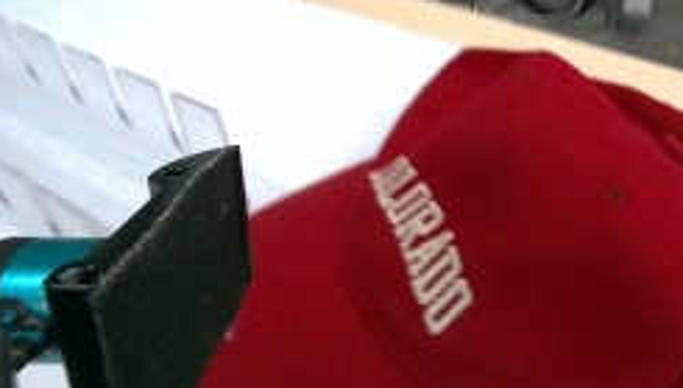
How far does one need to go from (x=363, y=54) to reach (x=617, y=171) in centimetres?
23.9

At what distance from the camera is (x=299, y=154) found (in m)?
0.332

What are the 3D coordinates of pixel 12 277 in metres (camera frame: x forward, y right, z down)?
(0.078, -0.038, 0.010)

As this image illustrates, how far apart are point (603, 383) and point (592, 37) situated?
4.839ft

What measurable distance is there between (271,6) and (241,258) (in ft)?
1.226

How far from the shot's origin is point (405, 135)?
0.259m

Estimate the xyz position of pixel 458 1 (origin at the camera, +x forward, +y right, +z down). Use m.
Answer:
(1.646, 0.329, -0.541)

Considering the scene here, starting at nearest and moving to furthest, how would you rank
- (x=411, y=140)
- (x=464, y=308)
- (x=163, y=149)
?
(x=464, y=308)
(x=411, y=140)
(x=163, y=149)

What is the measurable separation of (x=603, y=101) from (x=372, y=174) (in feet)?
0.303

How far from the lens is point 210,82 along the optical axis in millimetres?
388

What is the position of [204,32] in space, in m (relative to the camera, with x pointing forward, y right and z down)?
(0.429, -0.093, -0.112)

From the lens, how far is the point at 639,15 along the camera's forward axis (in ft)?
4.625

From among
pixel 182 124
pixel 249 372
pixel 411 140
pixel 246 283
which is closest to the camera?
pixel 246 283

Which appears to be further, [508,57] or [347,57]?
[347,57]

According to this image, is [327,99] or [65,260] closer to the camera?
[65,260]

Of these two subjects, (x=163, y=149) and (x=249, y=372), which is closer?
(x=249, y=372)

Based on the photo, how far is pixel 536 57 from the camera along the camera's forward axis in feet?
0.758

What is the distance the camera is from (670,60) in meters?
1.354

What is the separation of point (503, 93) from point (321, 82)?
0.576ft

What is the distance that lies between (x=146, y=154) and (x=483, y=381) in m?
0.220

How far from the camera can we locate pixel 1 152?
36.4cm

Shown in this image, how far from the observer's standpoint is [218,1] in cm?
45.8

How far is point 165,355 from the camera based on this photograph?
7.9cm
